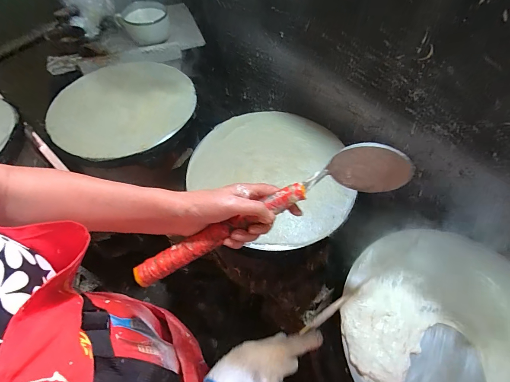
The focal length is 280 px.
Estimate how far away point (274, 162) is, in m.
0.663
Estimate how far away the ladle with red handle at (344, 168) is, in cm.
35.2
